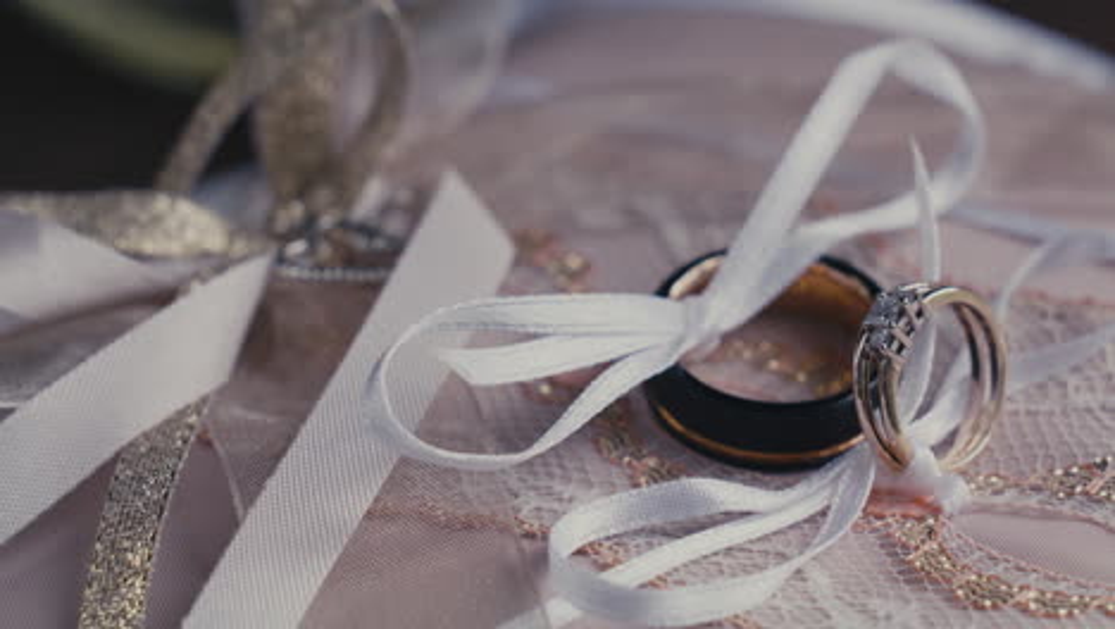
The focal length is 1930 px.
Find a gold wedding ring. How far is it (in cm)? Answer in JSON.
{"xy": [894, 353], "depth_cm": 17.3}
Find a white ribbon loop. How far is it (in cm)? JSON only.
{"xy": [727, 289], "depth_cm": 19.4}
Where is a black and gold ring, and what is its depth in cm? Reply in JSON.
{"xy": [768, 418], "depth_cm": 18.3}
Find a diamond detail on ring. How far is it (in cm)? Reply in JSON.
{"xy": [894, 320], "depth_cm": 17.5}
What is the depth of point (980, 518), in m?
0.186
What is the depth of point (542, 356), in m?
0.186
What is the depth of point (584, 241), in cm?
22.6
